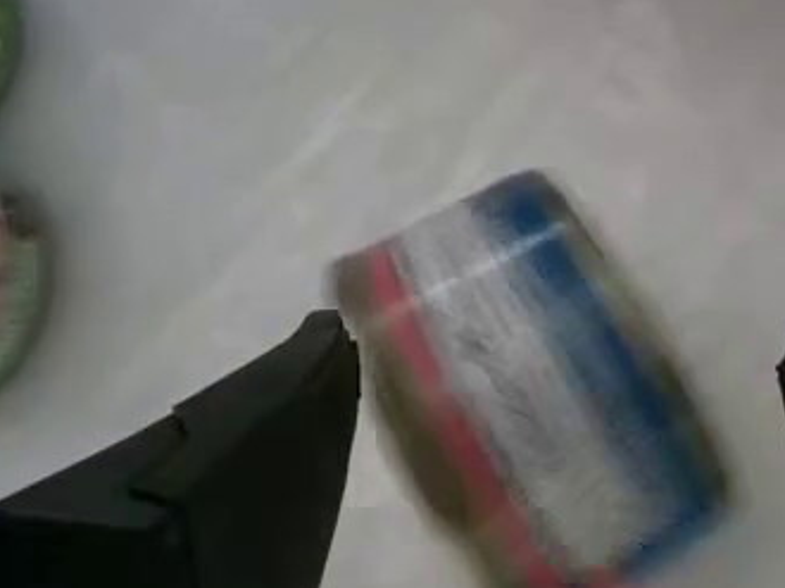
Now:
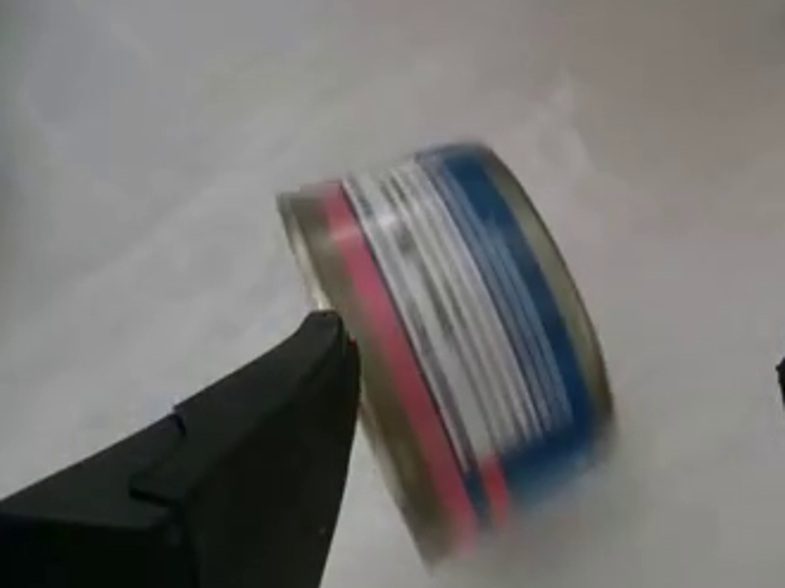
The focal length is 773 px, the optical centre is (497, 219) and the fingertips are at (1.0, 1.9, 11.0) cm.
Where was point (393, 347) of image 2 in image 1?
[457, 434]
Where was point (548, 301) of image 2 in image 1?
[631, 368]
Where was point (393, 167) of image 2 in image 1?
[444, 222]
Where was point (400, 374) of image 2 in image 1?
[467, 462]
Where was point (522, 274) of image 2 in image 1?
[596, 340]
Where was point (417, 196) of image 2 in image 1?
[469, 260]
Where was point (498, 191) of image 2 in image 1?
[560, 239]
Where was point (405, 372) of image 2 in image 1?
[473, 460]
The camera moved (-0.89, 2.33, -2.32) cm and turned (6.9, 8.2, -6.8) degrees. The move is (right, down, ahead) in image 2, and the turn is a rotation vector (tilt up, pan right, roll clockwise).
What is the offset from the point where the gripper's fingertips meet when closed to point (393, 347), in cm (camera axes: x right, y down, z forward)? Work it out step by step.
Match in image 1: (457, 434)
Lens distortion: small
Corrected for the turn = (457, 434) rotated by (-6.9, -8.2, 6.8) degrees = (308, 530)
Disparity in y = 530 - 347 = 183 px
Pixels from centre = 530 - 219 = 311 px
Depth = (focal length * move down - pixels from centre * move ahead) / disparity = (773 * 2.33 - 311 * (-2.32)) / 183 = (1801.09 - (-721.52)) / 183 = 2522.61 / 183 = 13.8 cm
Right of the camera = (x - centre x) * depth / focal length = (393 - 497) * 13.8 / 773 = -1.9 cm
Down from the camera = (y - centre y) * depth / focal length = (347 - 219) * 13.8 / 773 = 2.3 cm
Offset = (right, down, depth) - fingertips = (-1.9, 2.3, 13.8) - (1.0, 1.9, 11.0) = (-2.9, 0.4, 2.8) cm
Between the fingers? no
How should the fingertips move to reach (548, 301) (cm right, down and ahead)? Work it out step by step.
Match in image 1: (631, 368)
Lens distortion: small
Corrected for the turn = (631, 368) rotated by (-6.9, -8.2, 6.8) degrees = (497, 473)
Disparity in y = 473 - 301 = 172 px
Pixels from centre = 473 - 219 = 254 px
Depth = (focal length * move down - pixels from centre * move ahead) / disparity = (773 * 2.33 - 254 * (-2.32)) / 172 = (1801.09 - (-589.28)) / 172 = 2390.37 / 172 = 13.9 cm
Right of the camera = (x - centre x) * depth / focal length = (548 - 497) * 13.9 / 773 = 0.9 cm
Down from the camera = (y - centre y) * depth / focal length = (301 - 219) * 13.9 / 773 = 1.5 cm
Offset = (right, down, depth) - fingertips = (0.9, 1.5, 13.9) - (1.0, 1.9, 11.0) = (-0.1, -0.4, 2.9) cm
Between the fingers? no
